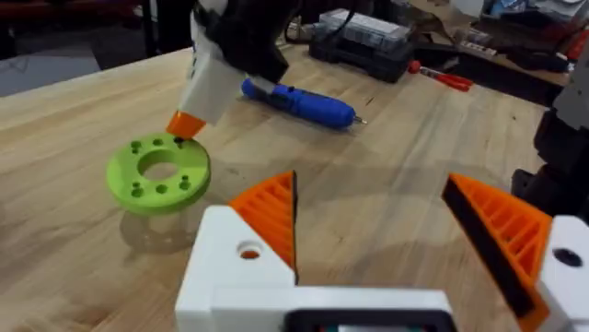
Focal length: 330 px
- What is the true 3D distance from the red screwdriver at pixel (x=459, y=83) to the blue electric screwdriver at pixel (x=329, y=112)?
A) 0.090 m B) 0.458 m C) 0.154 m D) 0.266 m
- B) 0.458 m
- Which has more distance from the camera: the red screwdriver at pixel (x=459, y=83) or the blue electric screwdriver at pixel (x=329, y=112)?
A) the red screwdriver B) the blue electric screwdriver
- A) the red screwdriver
